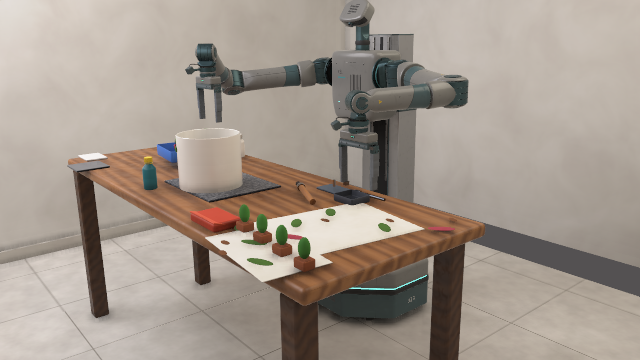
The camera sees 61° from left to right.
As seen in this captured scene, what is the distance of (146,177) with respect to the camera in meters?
1.849

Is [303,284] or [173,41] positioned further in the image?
[173,41]

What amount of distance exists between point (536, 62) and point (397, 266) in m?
2.430

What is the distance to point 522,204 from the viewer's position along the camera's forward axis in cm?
347.7

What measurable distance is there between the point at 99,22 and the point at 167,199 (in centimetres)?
199.0

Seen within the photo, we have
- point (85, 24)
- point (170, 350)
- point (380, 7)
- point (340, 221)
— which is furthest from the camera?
point (380, 7)

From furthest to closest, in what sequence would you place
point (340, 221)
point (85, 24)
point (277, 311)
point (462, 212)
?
point (462, 212) > point (85, 24) > point (277, 311) > point (340, 221)

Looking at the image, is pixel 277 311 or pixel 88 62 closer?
pixel 277 311

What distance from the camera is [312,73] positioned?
2503mm

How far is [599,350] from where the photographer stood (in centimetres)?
220.3

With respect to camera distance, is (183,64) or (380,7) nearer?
(183,64)

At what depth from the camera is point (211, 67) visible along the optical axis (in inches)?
84.58

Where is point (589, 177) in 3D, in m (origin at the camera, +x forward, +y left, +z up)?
(3.114, -1.546, 0.014)

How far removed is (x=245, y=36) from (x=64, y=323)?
229.7cm

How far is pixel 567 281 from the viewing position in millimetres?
2825

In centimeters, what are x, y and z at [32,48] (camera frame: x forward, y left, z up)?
(305.6, 161.8, 74.0)

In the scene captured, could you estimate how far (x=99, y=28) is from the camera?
3261mm

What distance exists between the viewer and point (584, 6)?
297.7 centimetres

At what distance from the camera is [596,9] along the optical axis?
2932mm

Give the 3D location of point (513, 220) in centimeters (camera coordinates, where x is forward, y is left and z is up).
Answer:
(354.8, -126.5, -26.5)

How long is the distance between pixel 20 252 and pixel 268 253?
98.94 inches

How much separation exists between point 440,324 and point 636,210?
1.970 metres

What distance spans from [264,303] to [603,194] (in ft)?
6.531
